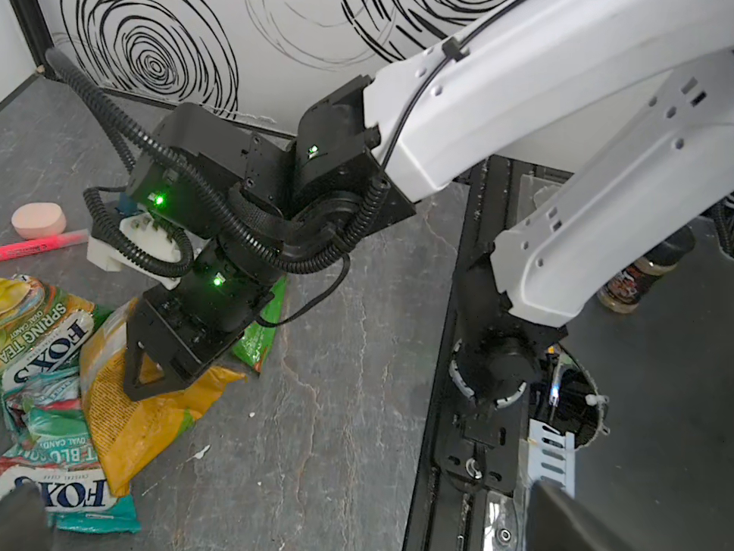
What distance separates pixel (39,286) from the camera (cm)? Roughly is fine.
45 cm

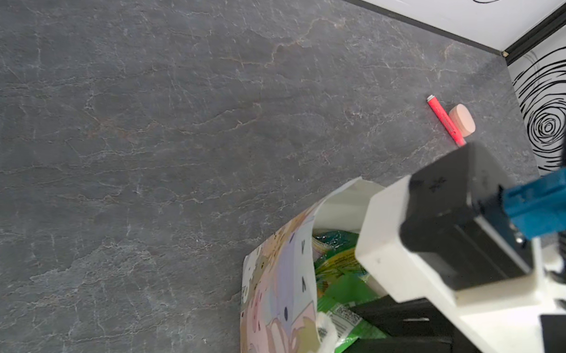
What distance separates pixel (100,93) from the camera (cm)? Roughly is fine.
39 cm

